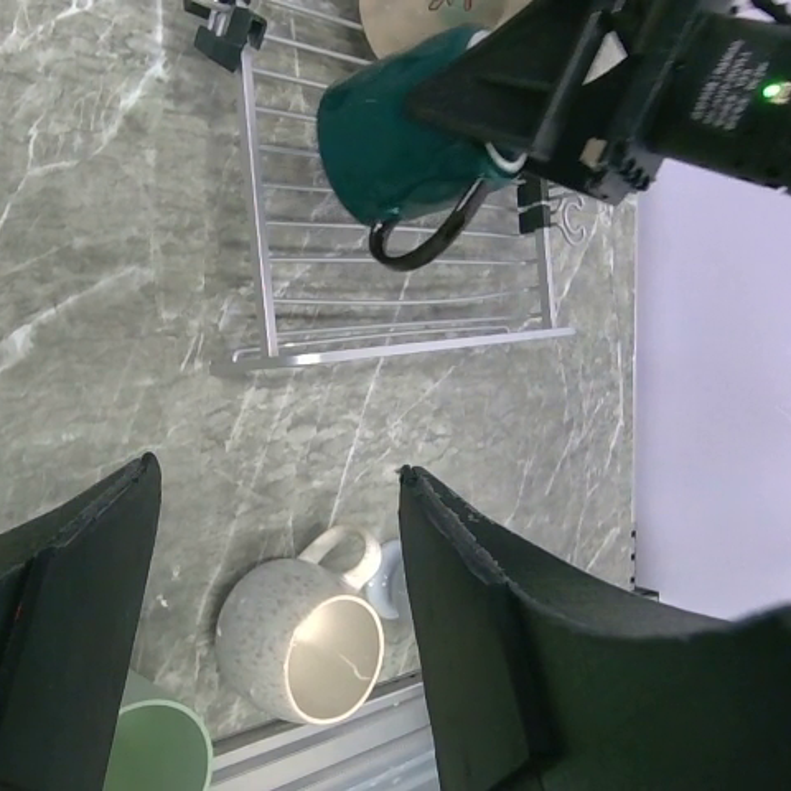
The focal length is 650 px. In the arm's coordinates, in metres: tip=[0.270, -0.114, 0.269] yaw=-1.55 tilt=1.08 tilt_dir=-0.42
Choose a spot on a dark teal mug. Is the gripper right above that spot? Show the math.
Dark teal mug: pixel (393, 145)
Going straight down, the gripper lands at: (2, 444)
Offset right in the image ≈ 0.140 m
Offset up in the image ≈ 0.152 m
Image right, in the arm's axes = (cos(yaw), sin(yaw)) = (cos(-1.55), sin(-1.55)) = (0.021, -1.000)
Image up, in the arm's axes = (-sin(yaw), cos(yaw)) = (1.000, 0.021)
Move = offset right × image right + offset up × image up = 0.140 × (0.021, -1.000) + 0.152 × (1.000, 0.021) = (0.155, -0.137) m
New position = tip + move = (0.270, -0.114) + (0.155, -0.137) = (0.425, -0.251) m
Distance to move = √(0.155² + (-0.137)²) = 0.207 m
Lined up (within 0.02 m)? 0.207 ≥ 0.02, so no
